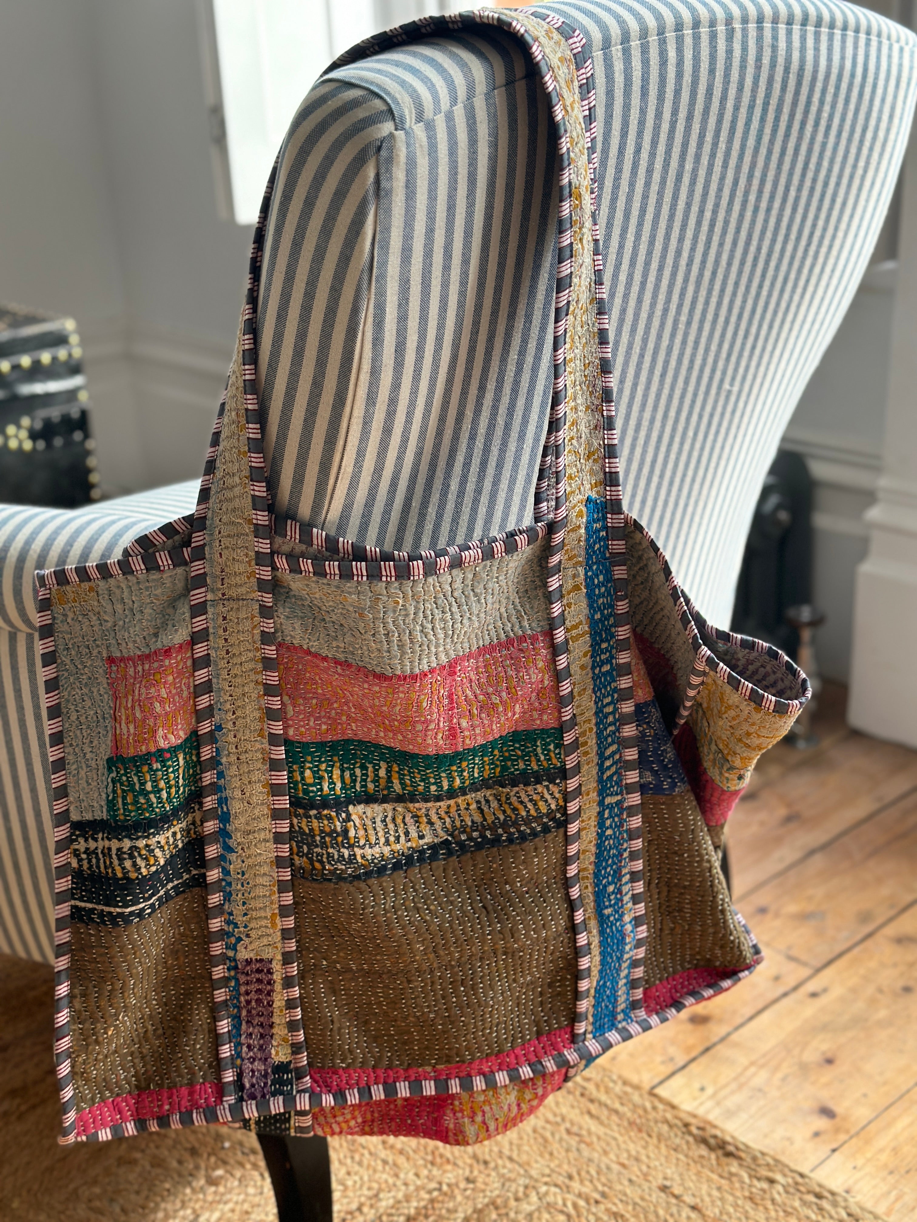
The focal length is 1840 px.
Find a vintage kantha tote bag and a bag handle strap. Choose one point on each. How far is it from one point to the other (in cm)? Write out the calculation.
Vintage kantha tote bag: at (398, 780), depth ≈ 125.6 cm
Bag handle strap: at (250, 583), depth ≈ 120.0 cm
Difference in the image plane ≈ 16.4 cm
Depth difference = 125.6 − 120.0 = 5.6 cm
Distance = √(difference in the image plane² + depth difference²) = √(16.4² + 5.6²) = 17.3 cm
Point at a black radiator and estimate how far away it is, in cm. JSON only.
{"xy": [777, 555], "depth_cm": 248.7}
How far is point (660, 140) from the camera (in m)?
1.28
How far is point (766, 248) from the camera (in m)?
1.40
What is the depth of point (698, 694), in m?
1.28
